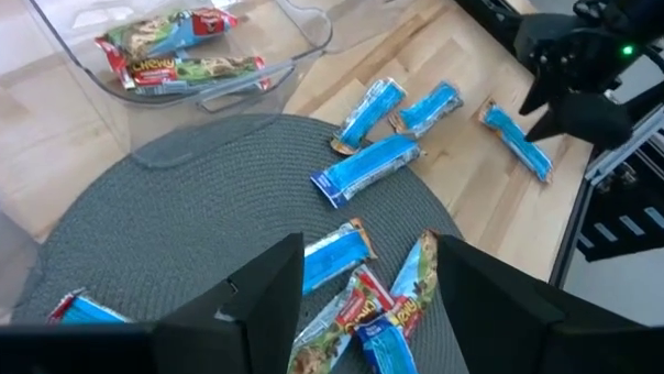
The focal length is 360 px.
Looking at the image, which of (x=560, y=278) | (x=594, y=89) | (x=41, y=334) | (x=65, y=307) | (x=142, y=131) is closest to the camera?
(x=41, y=334)

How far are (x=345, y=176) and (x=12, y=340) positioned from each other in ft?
0.991

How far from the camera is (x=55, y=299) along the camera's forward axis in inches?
9.16

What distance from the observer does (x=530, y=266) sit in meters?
0.397

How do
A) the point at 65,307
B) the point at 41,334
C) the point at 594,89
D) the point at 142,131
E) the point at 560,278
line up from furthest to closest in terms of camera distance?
the point at 560,278
the point at 594,89
the point at 142,131
the point at 65,307
the point at 41,334

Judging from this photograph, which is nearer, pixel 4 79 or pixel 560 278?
pixel 4 79

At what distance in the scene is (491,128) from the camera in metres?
0.464

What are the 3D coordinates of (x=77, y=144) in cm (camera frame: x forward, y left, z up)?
(27.5, 19.6, 3.3)

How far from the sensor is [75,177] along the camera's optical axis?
26.6 centimetres

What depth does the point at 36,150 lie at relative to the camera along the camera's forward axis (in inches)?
10.38

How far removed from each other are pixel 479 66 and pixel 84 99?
1.585 feet

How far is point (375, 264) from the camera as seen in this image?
1.066 ft

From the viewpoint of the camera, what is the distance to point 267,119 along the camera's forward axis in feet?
1.136

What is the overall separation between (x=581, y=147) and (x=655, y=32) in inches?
9.65

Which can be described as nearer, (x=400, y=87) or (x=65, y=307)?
(x=65, y=307)

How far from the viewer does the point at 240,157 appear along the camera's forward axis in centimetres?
32.0

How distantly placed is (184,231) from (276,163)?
100 mm

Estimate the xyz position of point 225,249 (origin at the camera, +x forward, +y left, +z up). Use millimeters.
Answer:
(284, 84, -49)

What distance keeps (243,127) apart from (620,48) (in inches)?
14.19

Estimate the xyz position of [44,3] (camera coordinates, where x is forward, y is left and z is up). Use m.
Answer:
(0.310, 0.249, 0.159)

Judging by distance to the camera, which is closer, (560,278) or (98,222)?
(98,222)

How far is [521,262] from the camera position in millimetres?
394

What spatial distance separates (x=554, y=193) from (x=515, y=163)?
70 mm
